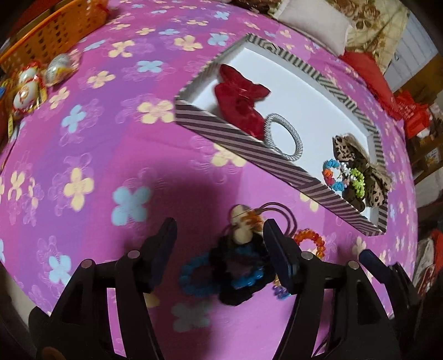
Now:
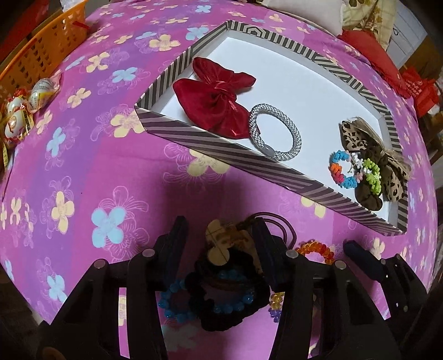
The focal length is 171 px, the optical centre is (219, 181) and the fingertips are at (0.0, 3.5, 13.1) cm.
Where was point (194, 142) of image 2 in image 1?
[220, 137]
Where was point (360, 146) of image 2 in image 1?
[348, 158]
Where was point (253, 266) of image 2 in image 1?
[263, 246]
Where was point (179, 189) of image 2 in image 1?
[203, 176]
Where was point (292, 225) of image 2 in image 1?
[295, 216]
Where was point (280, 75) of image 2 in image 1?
[288, 90]
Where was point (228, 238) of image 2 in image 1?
[250, 221]
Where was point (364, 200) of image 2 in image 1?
[350, 201]
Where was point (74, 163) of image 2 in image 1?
[96, 141]
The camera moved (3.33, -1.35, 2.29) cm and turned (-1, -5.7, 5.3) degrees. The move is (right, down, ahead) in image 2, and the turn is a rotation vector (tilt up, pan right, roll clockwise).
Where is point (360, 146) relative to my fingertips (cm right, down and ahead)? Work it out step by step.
In image 1: (348, 158)
Lens distortion: too large to triangulate
Estimated depth ≈ 15.4 cm
Right of the camera ≈ 17.4 cm
Down from the camera ≈ -4.3 cm
Offset = (right, down, depth) - fingertips = (17.4, -4.3, 15.4) - (0.0, 3.5, 13.1) = (17.4, -7.8, 2.3) cm
If I closed now, would that point be between the fingertips? no
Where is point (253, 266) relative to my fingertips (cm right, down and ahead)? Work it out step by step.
In image 1: (263, 246)
Lens distortion: significant, but it mostly cancels in the depth
With the camera's turn undone = (263, 246) rotated by (1, 5.7, -5.3) degrees = (287, 239)
Parallax in x = 287 - 253 = 34 px
Pixels from centre = 287 - 219 = 68 px
Depth = (focal length × move right - pixels from centre × move ahead) / parallax = (171 × 3.33 - 68 × 2.29) / 34 = (569.43 - 155.72) / 34 = 413.71 / 34 = 12.2 cm
Right of the camera ≈ 2.7 cm
Down from the camera ≈ 6.8 cm
Offset = (right, down, depth) - fingertips = (2.7, 6.8, 12.2) - (0.0, 3.5, 13.1) = (2.7, 3.3, -0.9) cm
If I closed now, would that point be between the fingertips? no
